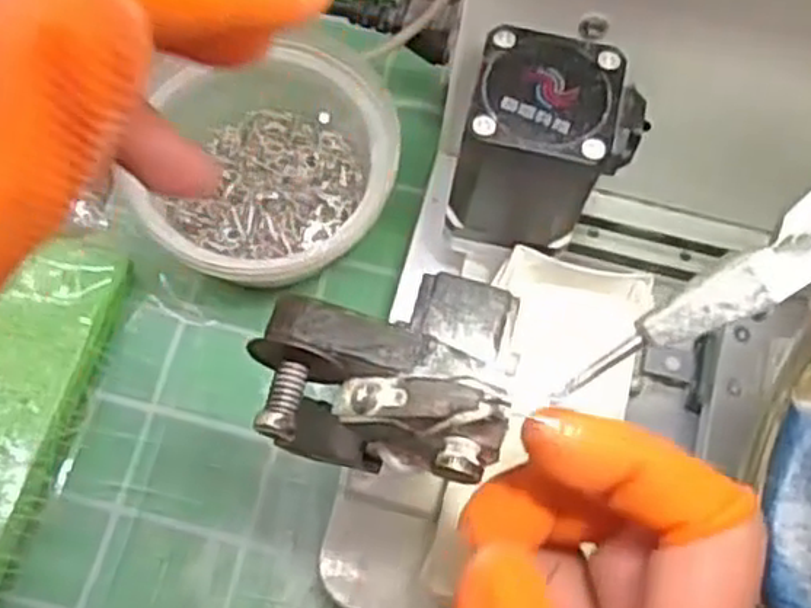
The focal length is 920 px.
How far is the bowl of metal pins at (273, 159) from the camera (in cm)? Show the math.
Edges: (115, 180), (394, 180)
Actual span ≈ 10.5 cm
Span in the image = 394 − 115 = 279 px
Distance = focal length × actual span ÷ span in the image = 920 × 10.5 ÷ 279 = 34.6 cm
